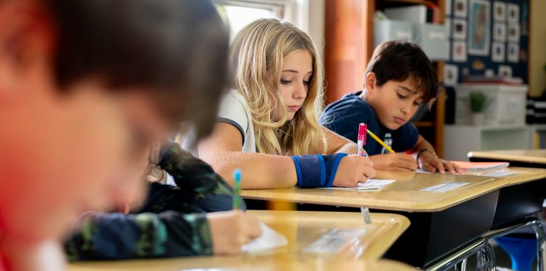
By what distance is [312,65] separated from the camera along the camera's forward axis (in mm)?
2018

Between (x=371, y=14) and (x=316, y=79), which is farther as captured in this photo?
(x=371, y=14)

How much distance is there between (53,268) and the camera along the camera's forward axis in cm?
32

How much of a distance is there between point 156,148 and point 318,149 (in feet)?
6.15

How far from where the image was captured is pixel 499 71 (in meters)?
5.99

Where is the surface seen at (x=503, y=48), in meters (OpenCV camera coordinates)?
(2.12, -0.80, 6.00)

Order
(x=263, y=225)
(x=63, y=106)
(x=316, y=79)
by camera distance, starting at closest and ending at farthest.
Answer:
1. (x=63, y=106)
2. (x=263, y=225)
3. (x=316, y=79)

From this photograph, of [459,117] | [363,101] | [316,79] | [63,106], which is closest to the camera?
[63,106]

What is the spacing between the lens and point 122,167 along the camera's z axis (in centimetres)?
21

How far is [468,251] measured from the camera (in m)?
1.74

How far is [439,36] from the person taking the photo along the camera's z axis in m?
4.54

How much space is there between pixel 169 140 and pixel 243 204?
930 mm

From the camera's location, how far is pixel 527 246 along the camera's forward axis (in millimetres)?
2768

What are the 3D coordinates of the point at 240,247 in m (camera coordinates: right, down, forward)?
(-0.04, 0.15, 0.88)

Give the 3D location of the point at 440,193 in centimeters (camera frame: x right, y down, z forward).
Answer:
(40, 14, 155)

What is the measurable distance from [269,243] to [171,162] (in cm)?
37

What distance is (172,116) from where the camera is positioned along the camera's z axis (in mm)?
218

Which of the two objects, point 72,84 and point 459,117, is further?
point 459,117

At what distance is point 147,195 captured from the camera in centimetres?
121

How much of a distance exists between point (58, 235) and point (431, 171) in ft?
7.39

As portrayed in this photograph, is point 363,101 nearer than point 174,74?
No

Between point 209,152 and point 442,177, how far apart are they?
0.77 metres

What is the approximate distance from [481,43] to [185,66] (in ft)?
19.4
